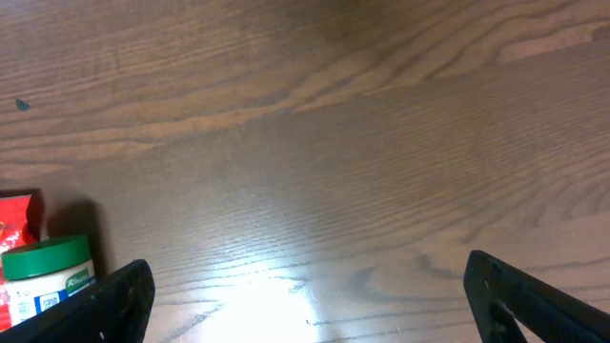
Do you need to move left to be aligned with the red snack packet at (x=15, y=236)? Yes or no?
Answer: Yes
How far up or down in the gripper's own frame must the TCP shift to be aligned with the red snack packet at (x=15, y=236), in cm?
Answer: Down 11.7 cm
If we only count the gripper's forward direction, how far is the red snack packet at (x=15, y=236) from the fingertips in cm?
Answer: About 17.7 cm
